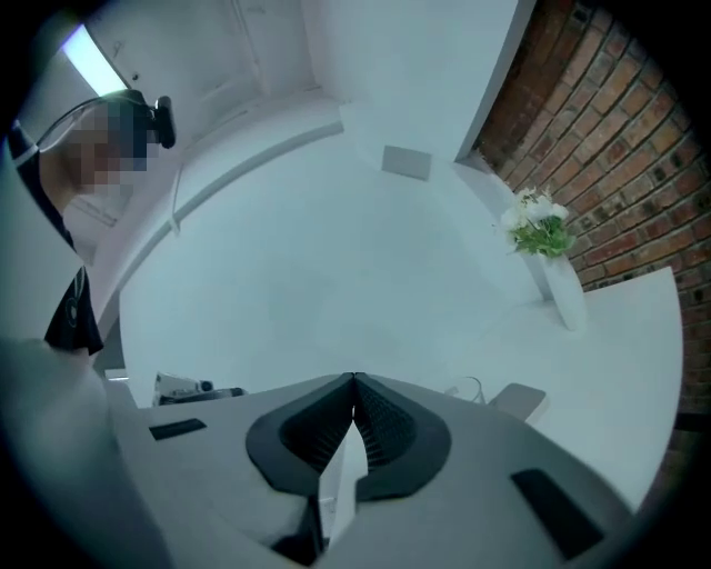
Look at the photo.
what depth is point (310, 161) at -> 30.0 in
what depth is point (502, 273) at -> 21.3 in
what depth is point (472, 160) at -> 21.1 in
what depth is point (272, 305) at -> 23.0 in
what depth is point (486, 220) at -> 20.3 in
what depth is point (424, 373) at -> 20.2 in
